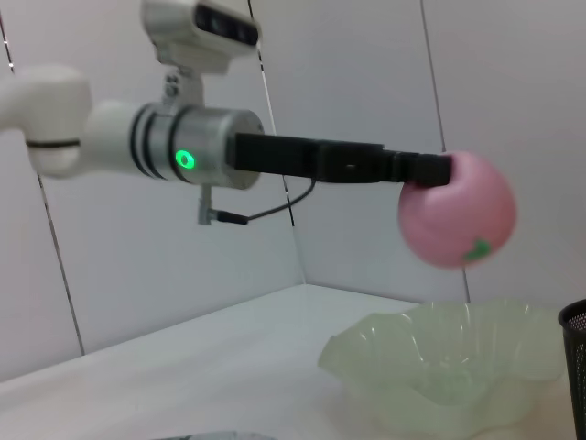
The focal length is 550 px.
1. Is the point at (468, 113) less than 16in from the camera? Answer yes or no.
no
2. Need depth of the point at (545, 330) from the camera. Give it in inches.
Somewhere near 19.5in.
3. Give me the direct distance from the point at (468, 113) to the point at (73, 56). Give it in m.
Estimated: 0.569m.
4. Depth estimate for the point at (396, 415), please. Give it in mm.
450mm.
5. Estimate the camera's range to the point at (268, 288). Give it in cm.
Depth: 101.4cm.
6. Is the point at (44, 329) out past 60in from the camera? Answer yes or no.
no
